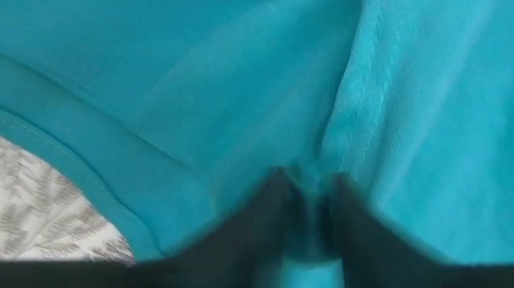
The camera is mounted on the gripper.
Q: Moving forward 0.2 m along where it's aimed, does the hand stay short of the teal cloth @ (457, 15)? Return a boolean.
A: False
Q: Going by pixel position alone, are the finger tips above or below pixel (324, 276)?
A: Above
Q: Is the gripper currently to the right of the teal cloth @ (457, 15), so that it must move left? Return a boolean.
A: False
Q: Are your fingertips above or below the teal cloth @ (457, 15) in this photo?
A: Below
